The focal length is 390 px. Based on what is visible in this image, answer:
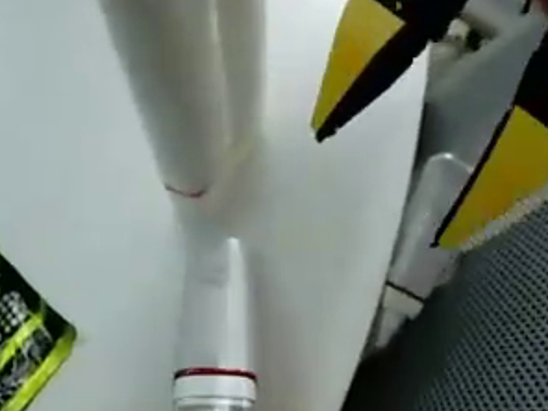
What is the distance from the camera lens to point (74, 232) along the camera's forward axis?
0.670 ft

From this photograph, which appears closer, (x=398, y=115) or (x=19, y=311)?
(x=19, y=311)

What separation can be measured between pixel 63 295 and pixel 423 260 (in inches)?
7.81

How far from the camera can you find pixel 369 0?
0.358ft

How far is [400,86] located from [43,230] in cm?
26.7

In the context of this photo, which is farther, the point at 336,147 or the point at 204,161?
the point at 336,147

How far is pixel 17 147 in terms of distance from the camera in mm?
234

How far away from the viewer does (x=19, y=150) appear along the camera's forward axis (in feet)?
0.76

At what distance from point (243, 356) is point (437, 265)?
13.2cm

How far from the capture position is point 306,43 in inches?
11.68

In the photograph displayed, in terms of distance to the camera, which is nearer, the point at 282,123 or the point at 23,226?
the point at 23,226

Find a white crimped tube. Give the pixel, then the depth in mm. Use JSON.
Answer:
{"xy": [150, 10], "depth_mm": 96}

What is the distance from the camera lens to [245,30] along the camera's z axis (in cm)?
15.8

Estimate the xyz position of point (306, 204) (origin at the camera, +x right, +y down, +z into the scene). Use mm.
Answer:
(18, -1, 223)

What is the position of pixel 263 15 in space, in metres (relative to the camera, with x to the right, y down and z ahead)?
(-0.001, -0.089, 0.168)

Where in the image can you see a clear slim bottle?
(213, 343)

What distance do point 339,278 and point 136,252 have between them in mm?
110

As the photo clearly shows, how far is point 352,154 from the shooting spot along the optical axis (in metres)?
0.24

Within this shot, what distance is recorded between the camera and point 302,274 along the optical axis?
0.20 m
